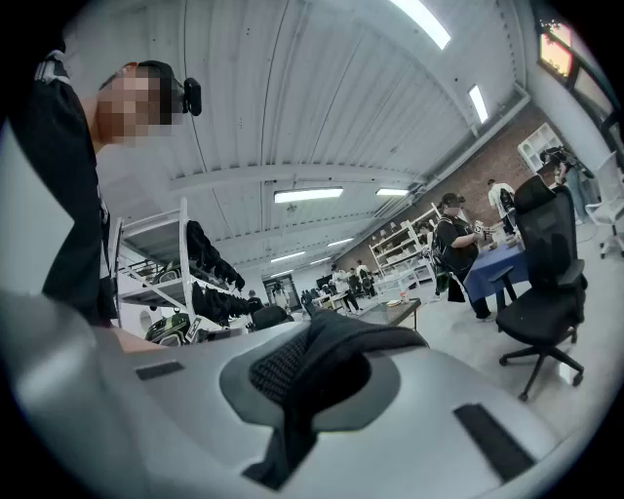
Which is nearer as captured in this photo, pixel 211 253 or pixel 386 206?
pixel 211 253

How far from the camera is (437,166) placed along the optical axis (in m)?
3.176

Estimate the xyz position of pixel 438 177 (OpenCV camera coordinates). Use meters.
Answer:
(3.460, -1.991, 3.176)

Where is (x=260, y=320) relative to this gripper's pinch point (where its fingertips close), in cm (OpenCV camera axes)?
(-47.9, 58.9, 109.1)

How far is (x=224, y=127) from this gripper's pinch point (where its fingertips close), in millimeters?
1964

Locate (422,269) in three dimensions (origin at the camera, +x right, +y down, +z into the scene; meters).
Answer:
(3.415, 0.665, 4.043)

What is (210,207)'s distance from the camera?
2152 millimetres

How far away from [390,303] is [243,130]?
2.620m

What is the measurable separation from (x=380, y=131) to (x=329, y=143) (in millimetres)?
910

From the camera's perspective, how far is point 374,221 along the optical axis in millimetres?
4947

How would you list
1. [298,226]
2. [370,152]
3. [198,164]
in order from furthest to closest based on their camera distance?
1. [298,226]
2. [370,152]
3. [198,164]

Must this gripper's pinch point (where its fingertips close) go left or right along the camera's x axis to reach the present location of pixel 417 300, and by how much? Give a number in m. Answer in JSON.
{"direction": "right", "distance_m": 1.059}

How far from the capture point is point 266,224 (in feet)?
11.374

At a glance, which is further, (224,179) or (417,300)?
(224,179)

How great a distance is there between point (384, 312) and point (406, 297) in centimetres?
28.0

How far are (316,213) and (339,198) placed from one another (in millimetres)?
745

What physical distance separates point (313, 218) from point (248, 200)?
197.5 centimetres

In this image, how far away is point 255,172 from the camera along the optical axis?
5.918 ft

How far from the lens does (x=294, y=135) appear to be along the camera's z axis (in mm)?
1616

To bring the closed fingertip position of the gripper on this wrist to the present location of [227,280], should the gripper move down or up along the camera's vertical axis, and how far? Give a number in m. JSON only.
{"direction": "down", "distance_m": 0.362}

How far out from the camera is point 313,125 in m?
1.540

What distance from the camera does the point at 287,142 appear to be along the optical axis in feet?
5.507

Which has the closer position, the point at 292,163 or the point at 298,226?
the point at 292,163

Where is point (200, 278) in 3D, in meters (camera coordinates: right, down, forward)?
(-1.134, 0.294, 1.225)

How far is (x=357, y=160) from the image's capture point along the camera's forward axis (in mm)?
2416

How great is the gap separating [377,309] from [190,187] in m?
2.798

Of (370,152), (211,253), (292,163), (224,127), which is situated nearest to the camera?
(211,253)
